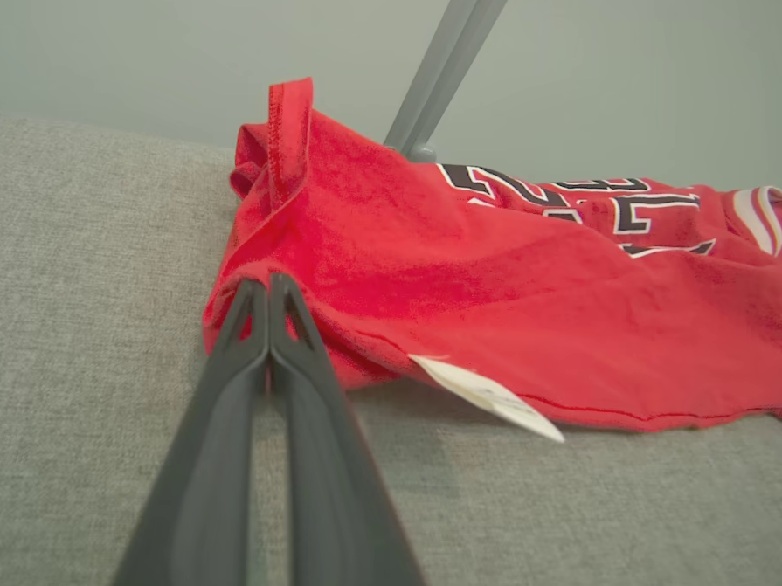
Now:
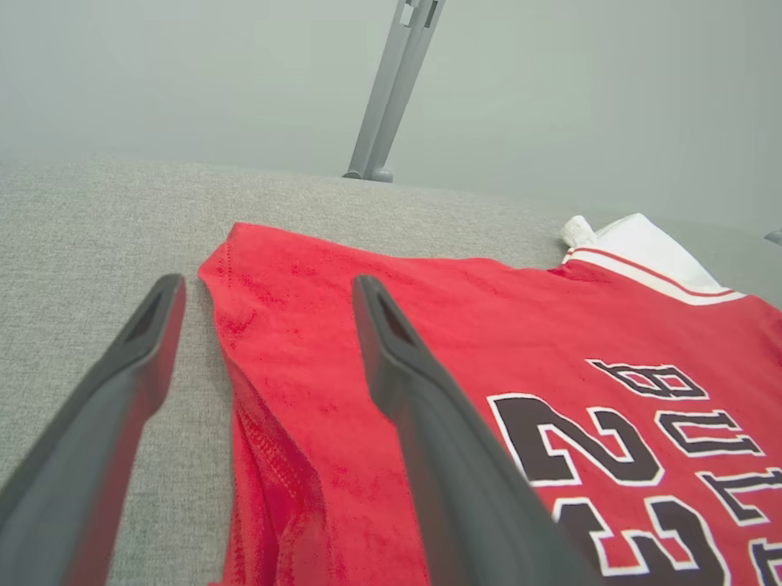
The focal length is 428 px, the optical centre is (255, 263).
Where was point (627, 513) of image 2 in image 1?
out of view
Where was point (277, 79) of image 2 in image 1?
[308, 17]
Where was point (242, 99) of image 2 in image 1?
[258, 41]
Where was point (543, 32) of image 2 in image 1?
out of view
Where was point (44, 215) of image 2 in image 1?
out of view
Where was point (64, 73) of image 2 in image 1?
out of view
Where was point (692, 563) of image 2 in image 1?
out of view
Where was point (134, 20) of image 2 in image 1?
out of view
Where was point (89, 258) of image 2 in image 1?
out of view
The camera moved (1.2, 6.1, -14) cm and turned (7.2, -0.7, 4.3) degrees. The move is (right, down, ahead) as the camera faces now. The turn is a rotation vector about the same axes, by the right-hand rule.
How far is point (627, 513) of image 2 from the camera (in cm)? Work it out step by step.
Match in image 1: out of view, so can't triangulate
Depth ~ 17.6 cm
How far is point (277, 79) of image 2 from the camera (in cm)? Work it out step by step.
Match in image 1: (308, 17)
Lens distortion: small
With the camera's turn undone = (308, 17) rotated by (-7.2, 0.7, -4.3) degrees = (294, 81)
Disparity in x = 294 - 277 = 17 px
Pixels from centre = 294 - 255 = 39 px
Depth = (focal length * move right - pixels from centre * move ahead) / disparity = (428 * 1.2 - 39 * (-14)) / 17 = (513.6 - (-546)) / 17 = 1059.6 / 17 = 62.3 cm
